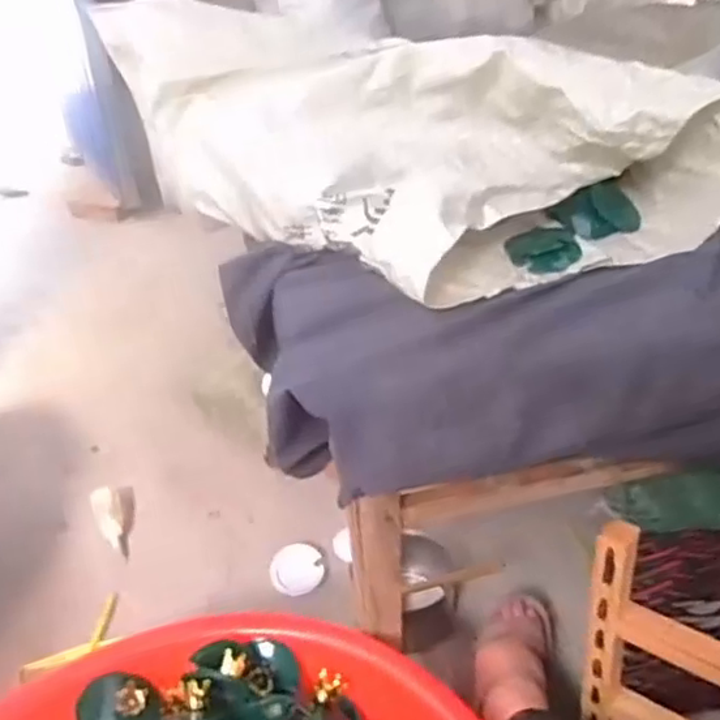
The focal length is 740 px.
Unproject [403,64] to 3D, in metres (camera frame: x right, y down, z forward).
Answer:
(0.053, -0.360, 0.899)

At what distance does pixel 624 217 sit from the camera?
0.885 metres

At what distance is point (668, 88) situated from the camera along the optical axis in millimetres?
786

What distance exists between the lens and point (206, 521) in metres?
1.174

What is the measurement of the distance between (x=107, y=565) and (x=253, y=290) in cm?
56.6

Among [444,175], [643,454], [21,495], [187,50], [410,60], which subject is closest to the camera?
[643,454]

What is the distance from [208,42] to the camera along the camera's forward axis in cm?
120.9

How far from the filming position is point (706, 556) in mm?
722

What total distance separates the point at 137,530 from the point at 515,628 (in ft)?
2.046

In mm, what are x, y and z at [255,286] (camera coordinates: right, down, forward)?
(-118, -83, 828)

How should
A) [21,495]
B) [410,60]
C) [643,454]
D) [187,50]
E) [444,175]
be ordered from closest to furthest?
[643,454] → [444,175] → [410,60] → [187,50] → [21,495]

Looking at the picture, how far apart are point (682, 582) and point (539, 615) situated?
230 mm

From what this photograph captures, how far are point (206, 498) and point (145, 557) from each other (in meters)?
0.137

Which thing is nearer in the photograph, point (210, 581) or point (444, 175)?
point (444, 175)

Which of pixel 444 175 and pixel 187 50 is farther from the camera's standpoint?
pixel 187 50

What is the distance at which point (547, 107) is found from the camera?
2.801 feet

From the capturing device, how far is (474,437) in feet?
2.061

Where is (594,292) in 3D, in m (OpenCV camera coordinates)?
(0.225, -0.065, 0.708)

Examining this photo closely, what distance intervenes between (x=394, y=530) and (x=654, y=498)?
406 mm

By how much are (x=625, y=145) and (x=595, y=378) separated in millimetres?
310

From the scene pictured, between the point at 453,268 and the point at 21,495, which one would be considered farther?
the point at 21,495

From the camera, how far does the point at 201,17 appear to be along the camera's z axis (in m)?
1.190

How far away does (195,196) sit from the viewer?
950mm
